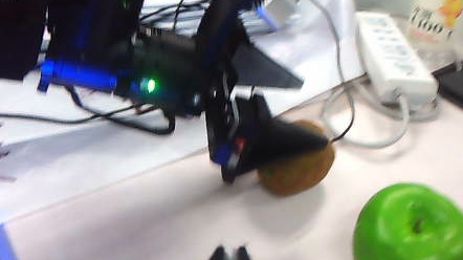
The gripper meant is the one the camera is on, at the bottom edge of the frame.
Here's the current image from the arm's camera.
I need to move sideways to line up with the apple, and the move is 9.2 centimetres to the right.
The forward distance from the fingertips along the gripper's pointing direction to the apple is 13.7 centimetres.
